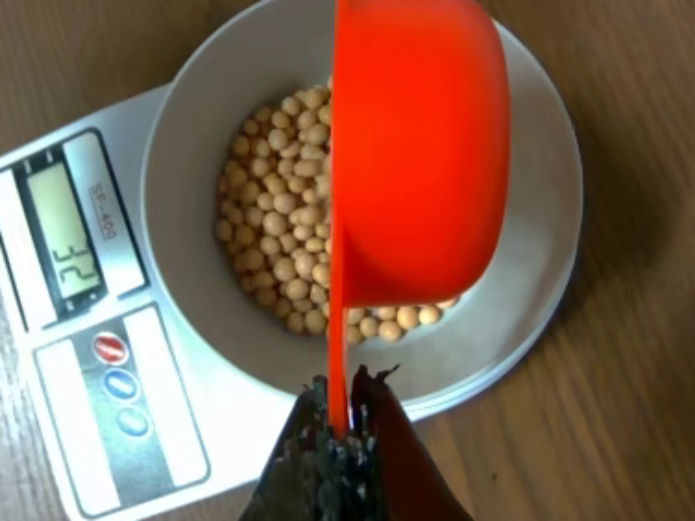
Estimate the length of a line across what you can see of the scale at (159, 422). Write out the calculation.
Real size ≈ 15.1 cm
Opposite edges: (52, 131), (196, 499)
Size in the image = √((196 - 52)² + (499 - 131)²) = 395 px
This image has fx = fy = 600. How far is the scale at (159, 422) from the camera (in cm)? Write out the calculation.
Depth = focal length · real size / size in the image = 600 · 15.1 / 395 = 22.9 cm
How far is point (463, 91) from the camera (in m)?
0.096
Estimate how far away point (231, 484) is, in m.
0.215
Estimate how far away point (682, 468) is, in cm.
22.4
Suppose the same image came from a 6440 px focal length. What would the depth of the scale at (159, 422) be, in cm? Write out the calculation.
Depth = focal length · real size / size in the image = 6440 · 15.1 / 395 = 246.2 cm
